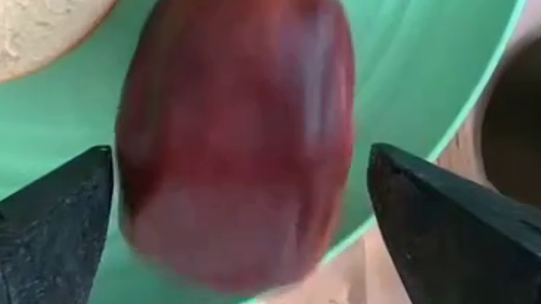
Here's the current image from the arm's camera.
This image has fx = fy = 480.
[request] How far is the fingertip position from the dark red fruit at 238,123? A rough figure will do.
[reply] About 2 cm straight-line.
